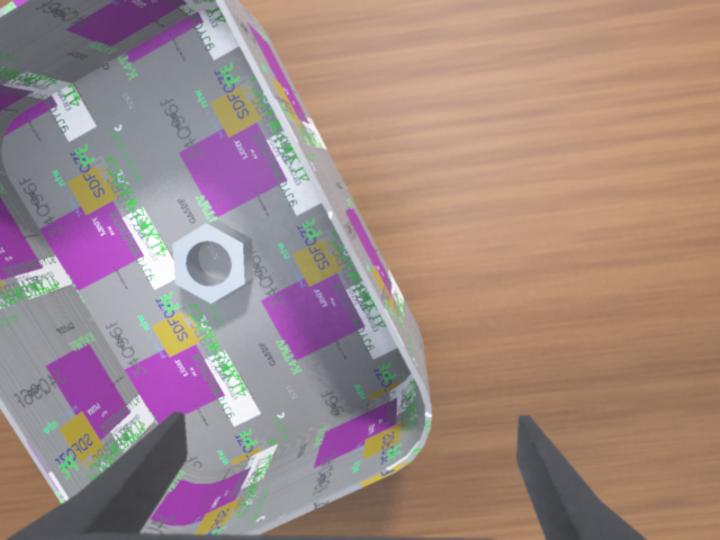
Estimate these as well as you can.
Is the point at [240, 488] more than 640 millimeters from where the picture was taken?
[1] Yes
[2] No
2
Is the point at [441, 398] more than 700 millimeters from where the picture was taken?
[1] No
[2] Yes
1
Is the bin at [80, 264] more than 140 millimeters from where the picture was taken?
[1] No
[2] Yes
2
Is the point at [331, 133] more than 100 millimeters from where the picture was taken?
[1] No
[2] Yes
2
Is the point at [611, 241] more than 600 millimeters from where the picture was taken?
[1] Yes
[2] No
2
